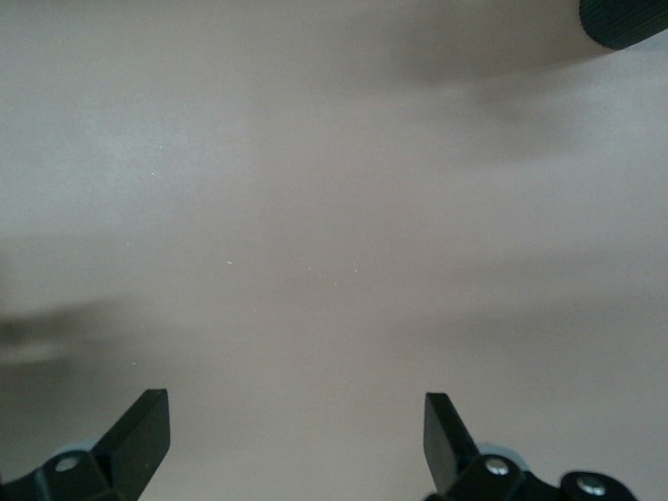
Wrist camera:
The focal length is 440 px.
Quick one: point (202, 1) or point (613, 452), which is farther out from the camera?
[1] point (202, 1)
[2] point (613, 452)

[2]

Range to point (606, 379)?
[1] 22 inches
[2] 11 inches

[1]

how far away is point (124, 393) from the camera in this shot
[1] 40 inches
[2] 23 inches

[2]

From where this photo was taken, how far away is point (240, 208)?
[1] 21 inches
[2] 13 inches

[1]

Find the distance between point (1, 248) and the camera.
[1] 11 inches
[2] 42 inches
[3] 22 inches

[3]

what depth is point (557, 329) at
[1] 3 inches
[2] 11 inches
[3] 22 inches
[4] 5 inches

[3]

